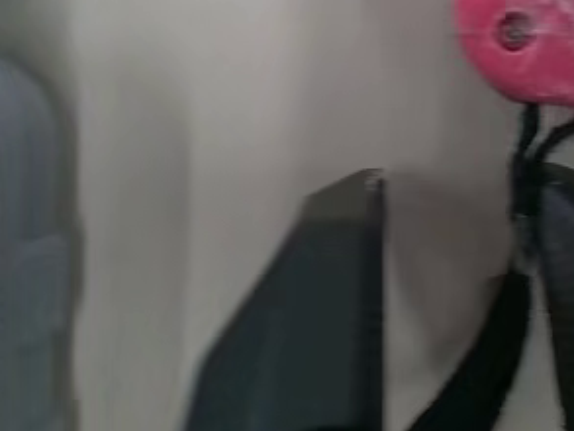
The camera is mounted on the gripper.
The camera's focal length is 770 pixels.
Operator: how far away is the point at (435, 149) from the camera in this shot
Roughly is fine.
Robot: Roughly 10 cm
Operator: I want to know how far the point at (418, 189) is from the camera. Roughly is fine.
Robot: Roughly 10 cm
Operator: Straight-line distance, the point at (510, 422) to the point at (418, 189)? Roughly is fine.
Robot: Roughly 3 cm
